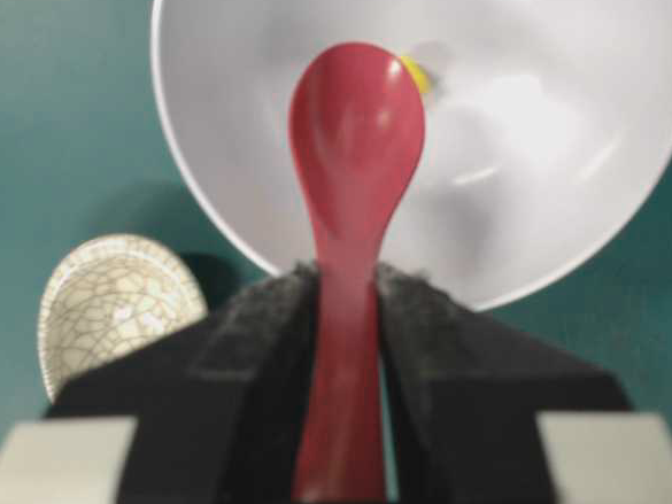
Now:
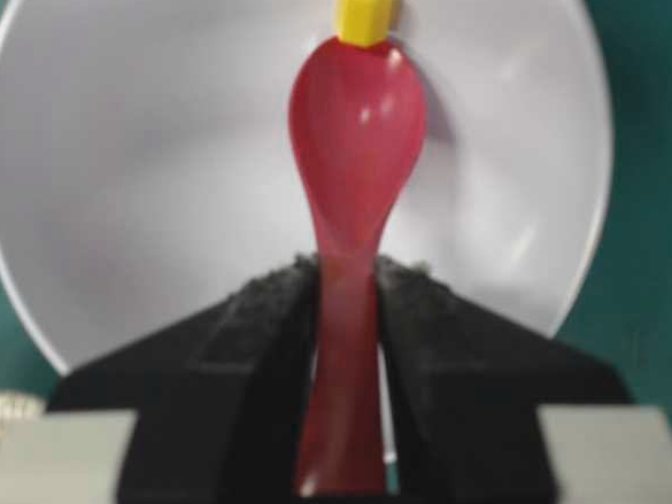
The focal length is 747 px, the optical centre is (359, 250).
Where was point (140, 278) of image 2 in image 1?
[263, 146]
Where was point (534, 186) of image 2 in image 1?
[620, 98]
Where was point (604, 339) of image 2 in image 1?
[659, 254]
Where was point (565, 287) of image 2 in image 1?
[639, 185]
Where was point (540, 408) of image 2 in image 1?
on the gripper
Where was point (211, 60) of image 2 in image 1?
out of view
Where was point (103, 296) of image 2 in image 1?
[234, 156]
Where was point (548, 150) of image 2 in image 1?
[637, 66]
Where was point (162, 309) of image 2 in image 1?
[279, 175]
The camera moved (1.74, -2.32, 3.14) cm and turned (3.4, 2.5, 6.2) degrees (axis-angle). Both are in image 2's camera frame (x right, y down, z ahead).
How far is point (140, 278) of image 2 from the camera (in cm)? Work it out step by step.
Match in image 1: (263, 146)
Lens distortion: small
Without the rotation = (263, 146) rotated by (-3.4, -2.5, -6.2) degrees = (222, 203)
Shift in x = 222 - 140 = 82 px
Pixels from centre = 222 - 359 = -137 px
Depth = (focal length * move right - pixels from centre * move ahead) / shift = (747 * 1.74 - (-137) * 3.14) / 82 = (1299.78 - (-430.18)) / 82 = 1729.96 / 82 = 21.1 cm
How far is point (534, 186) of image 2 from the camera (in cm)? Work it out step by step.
Match in image 1: (620, 98)
Lens distortion: small
Without the rotation = (620, 98) rotated by (-3.4, -2.5, -6.2) degrees = (566, 121)
Shift in y = 121 - 186 = -65 px
Pixels from centre = 121 - 250 = -129 px
Depth = (focal length * move down - pixels from centre * move ahead) / shift = (747 * (-2.32) - (-129) * 3.14) / (-65) = (-1733.04 - (-405.06)) / (-65) = -1327.98 / (-65) = 20.4 cm
